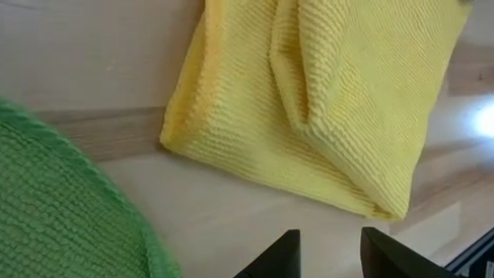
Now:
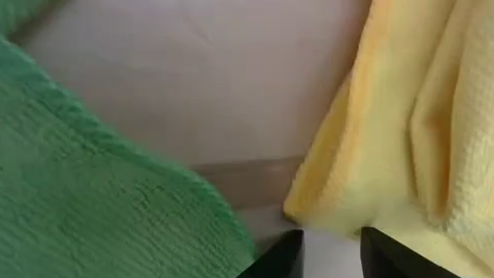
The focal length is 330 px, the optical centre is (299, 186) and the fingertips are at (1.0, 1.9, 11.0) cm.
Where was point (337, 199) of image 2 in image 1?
[207, 114]
